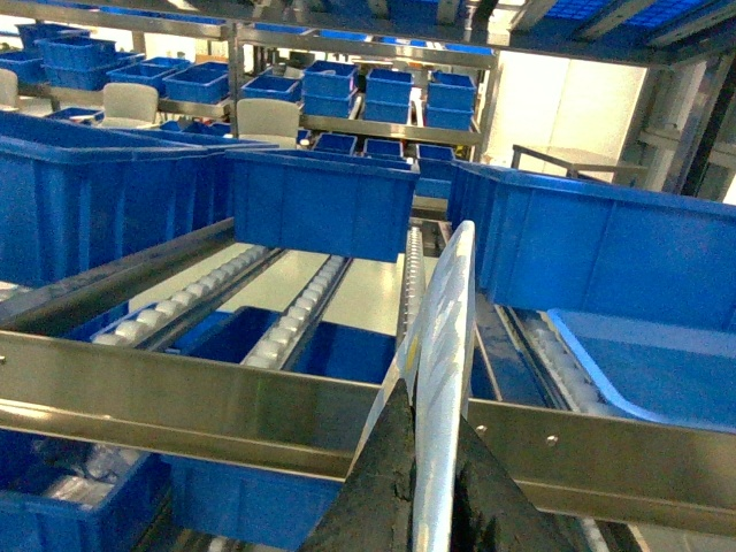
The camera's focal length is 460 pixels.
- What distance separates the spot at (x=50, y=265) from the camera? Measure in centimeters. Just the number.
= 54.8
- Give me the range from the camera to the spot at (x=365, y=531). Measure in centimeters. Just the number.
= 6.1
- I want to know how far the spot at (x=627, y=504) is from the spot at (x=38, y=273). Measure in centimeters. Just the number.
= 66.3
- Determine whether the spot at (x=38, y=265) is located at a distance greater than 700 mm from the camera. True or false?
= false
